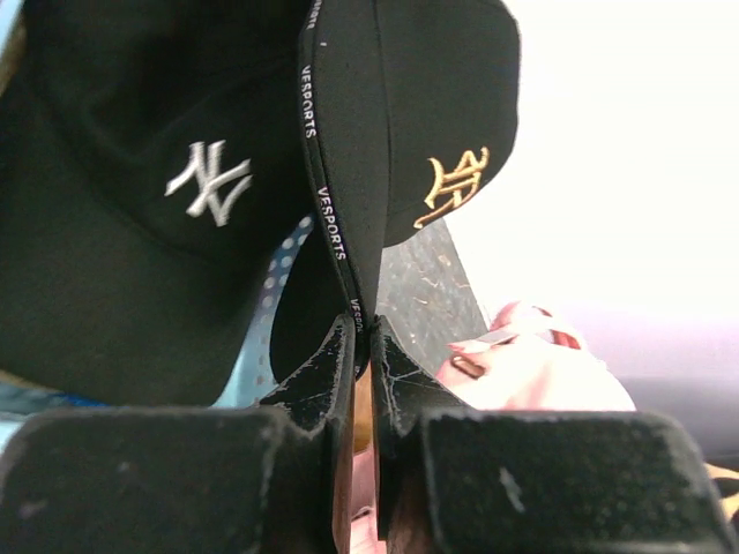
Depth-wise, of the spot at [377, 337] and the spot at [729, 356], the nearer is the spot at [377, 337].
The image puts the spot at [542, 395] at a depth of 0.25 meters.
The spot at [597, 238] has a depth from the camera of 0.62 meters.
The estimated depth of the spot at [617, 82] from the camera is 0.52 meters.
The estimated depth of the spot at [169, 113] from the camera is 0.20 meters.
